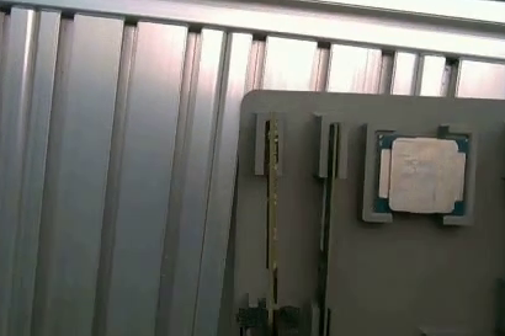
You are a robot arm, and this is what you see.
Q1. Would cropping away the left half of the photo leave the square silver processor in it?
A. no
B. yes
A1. B

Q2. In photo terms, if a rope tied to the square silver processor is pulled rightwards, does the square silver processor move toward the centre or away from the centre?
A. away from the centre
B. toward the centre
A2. A

